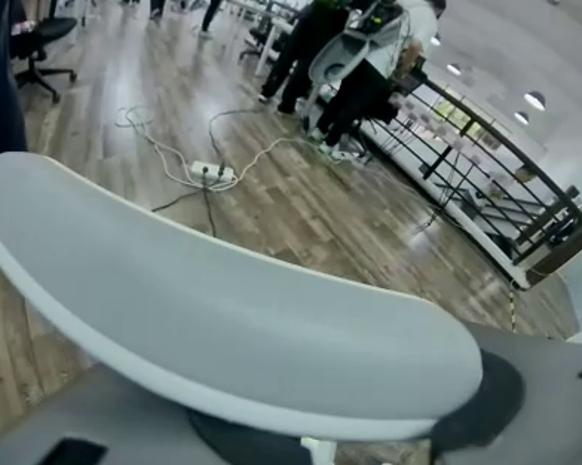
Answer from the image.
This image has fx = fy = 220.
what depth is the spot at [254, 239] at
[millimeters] 1070mm.
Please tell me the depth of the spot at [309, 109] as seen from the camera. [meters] 2.032m.
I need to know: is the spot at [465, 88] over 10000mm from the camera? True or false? False.
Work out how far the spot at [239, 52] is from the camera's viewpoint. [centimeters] 290.2cm.
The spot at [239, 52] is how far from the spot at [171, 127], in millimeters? 2580mm.
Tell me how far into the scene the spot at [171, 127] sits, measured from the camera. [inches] 53.1in.
